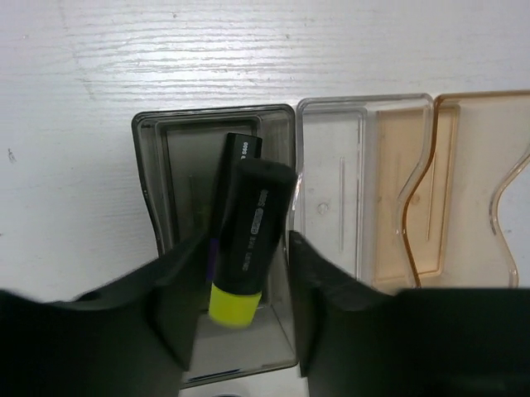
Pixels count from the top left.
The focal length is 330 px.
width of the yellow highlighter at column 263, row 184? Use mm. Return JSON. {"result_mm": 24}
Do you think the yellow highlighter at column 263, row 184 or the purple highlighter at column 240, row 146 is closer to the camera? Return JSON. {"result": "yellow highlighter"}
